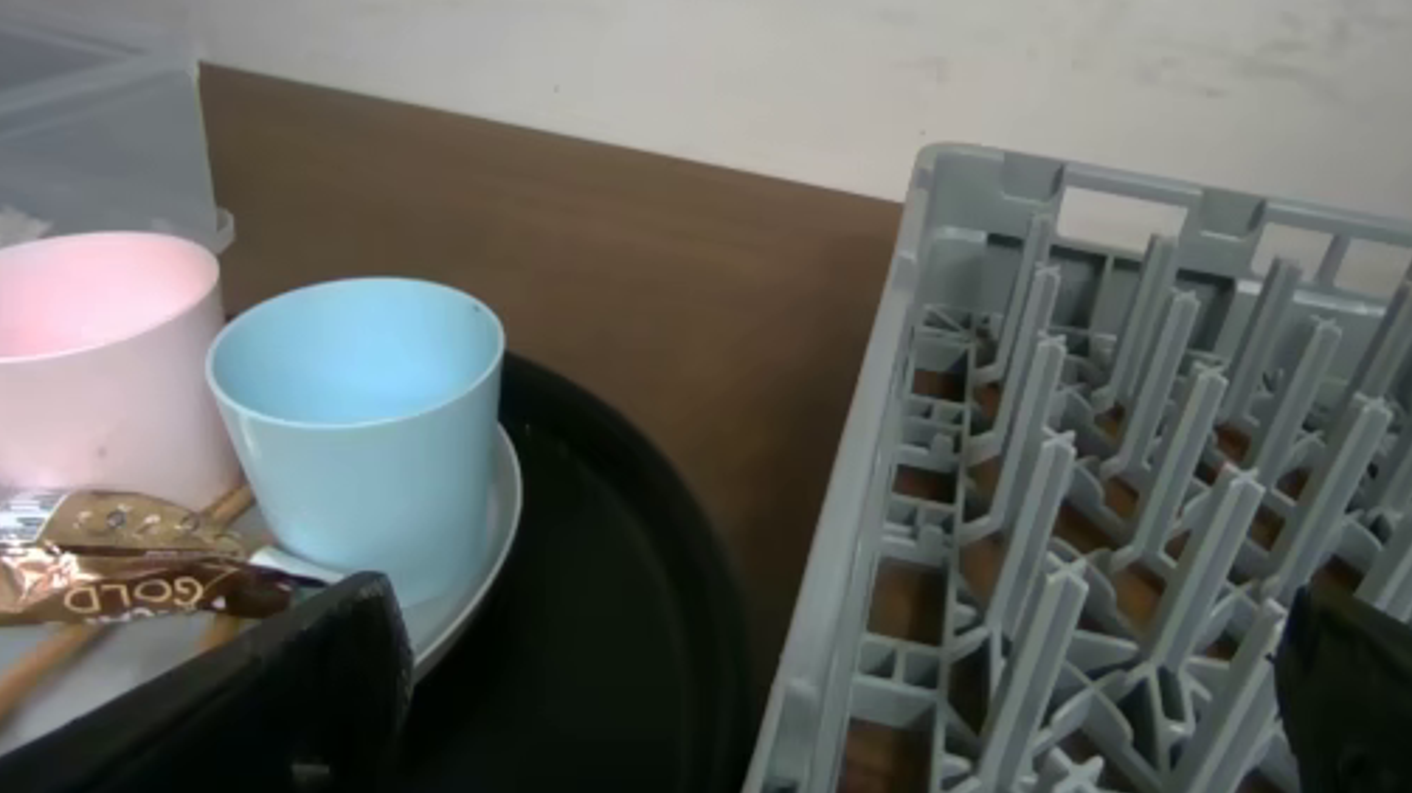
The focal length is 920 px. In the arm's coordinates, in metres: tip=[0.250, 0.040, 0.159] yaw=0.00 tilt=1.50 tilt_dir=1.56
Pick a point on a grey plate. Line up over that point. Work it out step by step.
Grey plate: pixel (144, 645)
Spot straight below the gripper: below the image
Gap right in the image ≈ -0.185 m
Gap up in the image ≈ 0.113 m
Image right, in the arm's axes = (cos(yaw), sin(yaw)) = (cos(0.00), sin(0.00)) = (1.000, 0.000)
Image up, in the arm's axes = (-sin(yaw), cos(yaw)) = (0.000, 1.000)
Move = gap right × image right + gap up × image up = -0.185 × (1.000, 0.000) + 0.113 × (0.000, 1.000) = (-0.185, 0.113) m
Target = tip + move = (0.250, 0.040) + (-0.185, 0.113) = (0.065, 0.153) m
Length of the move = √((-0.185)² + 0.113²) = 0.217 m
Lined up before the move (within 0.02 m)? 0.217 ≥ 0.02, so no
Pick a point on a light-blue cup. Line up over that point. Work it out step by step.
Light-blue cup: pixel (355, 366)
Spot straight below the gripper: below the image
Gap right in the image ≈ -0.146 m
Gap up in the image ≈ 0.177 m
Image right, in the arm's axes = (cos(yaw), sin(yaw)) = (cos(0.00), sin(0.00)) = (1.000, 0.000)
Image up, in the arm's axes = (-sin(yaw), cos(yaw)) = (0.000, 1.000)
Move = gap right × image right + gap up × image up = -0.146 × (1.000, 0.000) + 0.177 × (0.000, 1.000) = (-0.146, 0.177) m
Target = tip + move = (0.250, 0.040) + (-0.146, 0.177) = (0.104, 0.217) m
Length of the move = √((-0.146)² + 0.177²) = 0.229 m
Lined up before the move (within 0.02 m)? 0.229 ≥ 0.02, so no
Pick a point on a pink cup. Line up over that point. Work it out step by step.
Pink cup: pixel (80, 310)
Spot straight below the gripper: below the image
Gap right in the image ≈ -0.236 m
Gap up in the image ≈ 0.183 m
Image right, in the arm's axes = (cos(yaw), sin(yaw)) = (cos(0.00), sin(0.00)) = (1.000, 0.000)
Image up, in the arm's axes = (-sin(yaw), cos(yaw)) = (0.000, 1.000)
Move = gap right × image right + gap up × image up = -0.236 × (1.000, 0.000) + 0.183 × (0.000, 1.000) = (-0.236, 0.183) m
Target = tip + move = (0.250, 0.040) + (-0.236, 0.183) = (0.014, 0.223) m
Length of the move = √((-0.236)² + 0.183²) = 0.299 m
Lined up before the move (within 0.02 m)? 0.299 ≥ 0.02, so no
